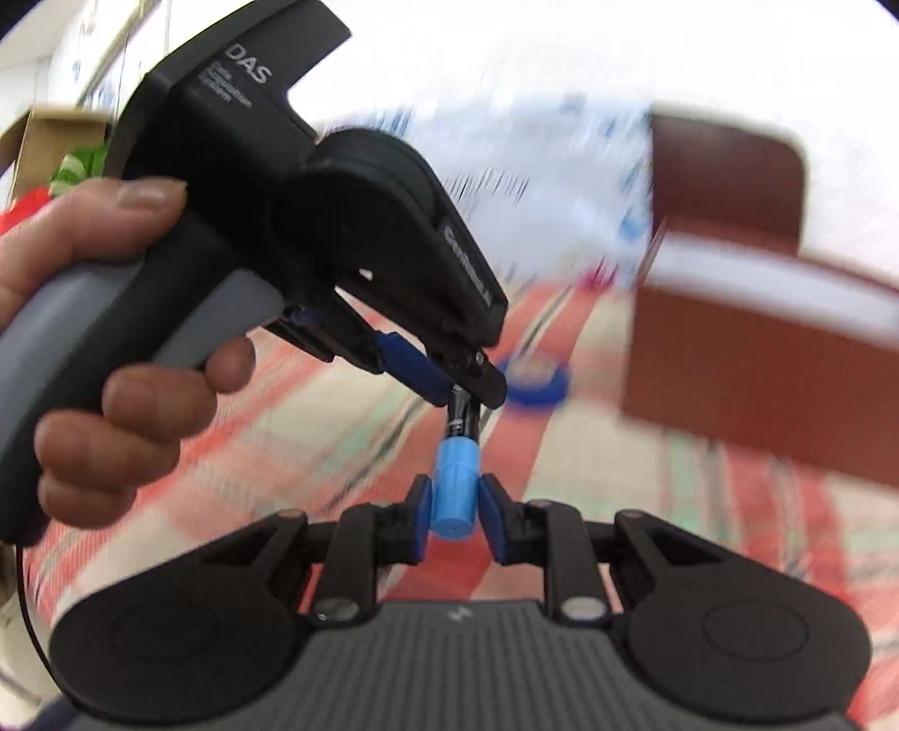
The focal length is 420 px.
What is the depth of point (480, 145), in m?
0.466
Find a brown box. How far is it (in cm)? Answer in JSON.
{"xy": [725, 364], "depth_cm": 20.4}
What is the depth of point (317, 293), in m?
0.131
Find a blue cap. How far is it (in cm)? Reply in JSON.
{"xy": [457, 470], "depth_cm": 13.0}
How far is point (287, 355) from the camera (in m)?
0.371
